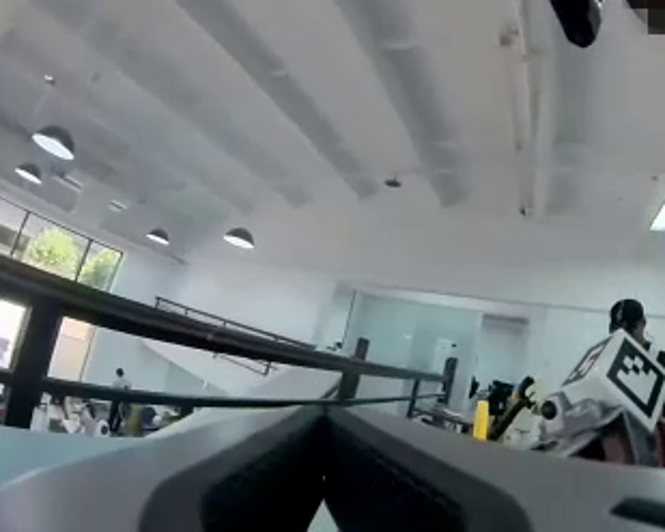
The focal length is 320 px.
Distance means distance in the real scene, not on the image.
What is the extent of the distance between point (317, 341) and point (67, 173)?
5.364 metres

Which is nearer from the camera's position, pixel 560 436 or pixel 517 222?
pixel 560 436

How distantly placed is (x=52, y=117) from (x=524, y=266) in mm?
7204

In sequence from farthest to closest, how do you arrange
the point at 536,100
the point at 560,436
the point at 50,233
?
the point at 50,233 → the point at 536,100 → the point at 560,436

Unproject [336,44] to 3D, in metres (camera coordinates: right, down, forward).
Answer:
(0.050, -2.169, 2.791)

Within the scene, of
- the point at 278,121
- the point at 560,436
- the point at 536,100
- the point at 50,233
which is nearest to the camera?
the point at 560,436

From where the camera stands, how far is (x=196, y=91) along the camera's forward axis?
3615 millimetres

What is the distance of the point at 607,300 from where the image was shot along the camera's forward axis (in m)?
3.401

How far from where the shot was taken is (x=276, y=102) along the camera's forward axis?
356.8cm

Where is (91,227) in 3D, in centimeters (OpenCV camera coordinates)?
(-479.4, -74.3, 554.0)

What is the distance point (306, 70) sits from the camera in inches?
126.03

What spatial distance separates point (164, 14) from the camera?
8.542 ft

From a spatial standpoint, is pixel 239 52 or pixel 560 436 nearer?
pixel 560 436

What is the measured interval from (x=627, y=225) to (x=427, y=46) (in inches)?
138.37

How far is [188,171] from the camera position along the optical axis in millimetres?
5111

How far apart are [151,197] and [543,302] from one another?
6910 mm

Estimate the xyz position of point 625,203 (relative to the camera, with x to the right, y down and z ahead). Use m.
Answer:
(3.769, -0.770, 3.323)

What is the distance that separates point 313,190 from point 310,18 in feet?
10.165

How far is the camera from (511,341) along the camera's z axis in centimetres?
413.4

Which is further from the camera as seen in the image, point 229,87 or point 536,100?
point 229,87

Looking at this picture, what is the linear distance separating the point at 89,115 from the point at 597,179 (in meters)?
6.858

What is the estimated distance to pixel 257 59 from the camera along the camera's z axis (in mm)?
3206

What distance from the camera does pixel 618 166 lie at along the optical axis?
2.895 m
